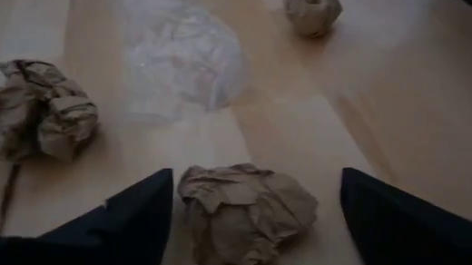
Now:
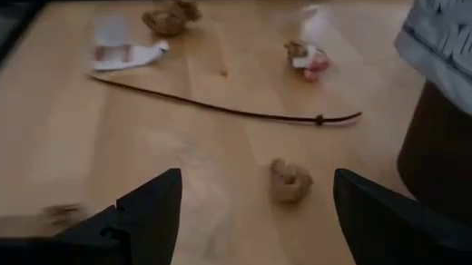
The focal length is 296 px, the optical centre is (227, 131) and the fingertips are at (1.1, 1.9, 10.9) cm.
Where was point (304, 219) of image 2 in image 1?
[336, 49]
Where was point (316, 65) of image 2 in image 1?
out of view
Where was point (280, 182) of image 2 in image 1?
[300, 3]
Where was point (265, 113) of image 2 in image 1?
out of view
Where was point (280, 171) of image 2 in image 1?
out of view
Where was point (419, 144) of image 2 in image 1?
out of view
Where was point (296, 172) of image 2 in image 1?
out of view
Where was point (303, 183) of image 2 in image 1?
[330, 3]
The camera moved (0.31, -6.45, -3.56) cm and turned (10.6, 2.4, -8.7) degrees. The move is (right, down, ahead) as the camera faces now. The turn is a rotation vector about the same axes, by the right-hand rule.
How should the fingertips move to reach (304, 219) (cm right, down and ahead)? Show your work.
In image 1: (336, 49)
Lens distortion: small
Corrected for the turn = (336, 49) rotated by (-10.6, -2.4, 8.7) degrees = (326, 122)
Disparity in y = 122 − 219 = -97 px
Pixels from centre = 122 − 131 = -9 px
Depth = (focal length × move down − pixels from centre × move ahead) ÷ disparity = (296 × (-6.45) − (-9) × (-3.56)) ÷ (-97) = (-1909.2 − 32.04) ÷ (-97) = -1941.24 ÷ (-97) = 20.0 cm
Right of the camera = (x − centre x) × depth ÷ focal length = (304 − 227) × 20.0 ÷ 296 = 5.2 cm
Down from the camera = (y − centre y) × depth ÷ focal length = (219 − 131) × 20.0 ÷ 296 = 5.9 cm
From the fingertips = (right, down, depth) − fingertips = (5.2, 5.9, 20.0) − (1.1, 1.9, 10.9) = (4.1, 4.0, 9.1) cm
Would the fingertips close on that exact spot? no
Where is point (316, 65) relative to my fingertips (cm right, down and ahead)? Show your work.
In image 1: out of view, so can't triangulate
Estimated depth ≈ 31.4 cm
Right of the camera = (x − centre x) × depth ÷ focal length = (316 − 227) × 31.4 ÷ 296 = 9.4 cm
Down from the camera = (y − centre y) × depth ÷ focal length = (65 − 131) × 31.4 ÷ 296 = -7.0 cm
From the fingertips = (right, down, depth) − fingertips = (9.4, -7.0, 31.4) − (1.1, 1.9, 10.9) = (8.3, -8.9, 20.5) cm
Would the fingertips close on that exact spot? no
